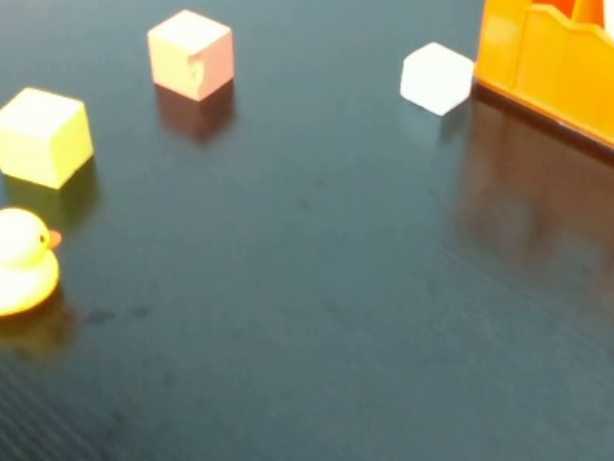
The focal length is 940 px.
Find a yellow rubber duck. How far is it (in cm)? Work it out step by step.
Location: (3, 266)
Edges: (5, 208), (5, 317)
Apparent size = 317 − 208 = 109 px
True size ≈ 5.1 cm
Depth = focal length × true size ÷ apparent size = 940 × 5.1 ÷ 109 = 44.0 cm
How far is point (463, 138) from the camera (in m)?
0.588
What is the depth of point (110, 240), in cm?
48.6
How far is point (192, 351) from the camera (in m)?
0.441
